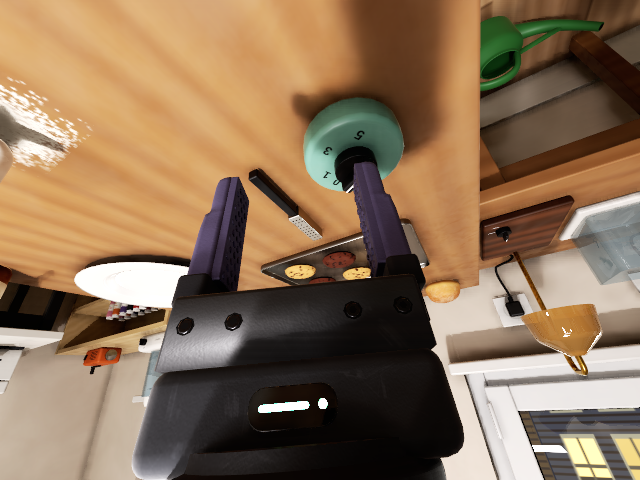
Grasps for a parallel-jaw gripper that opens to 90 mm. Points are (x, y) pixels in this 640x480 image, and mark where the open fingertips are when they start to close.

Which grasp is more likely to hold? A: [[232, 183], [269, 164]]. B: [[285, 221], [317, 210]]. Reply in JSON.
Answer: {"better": "B", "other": "off_balance"}

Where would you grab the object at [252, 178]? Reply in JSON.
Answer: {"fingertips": [[278, 211], [304, 201]]}

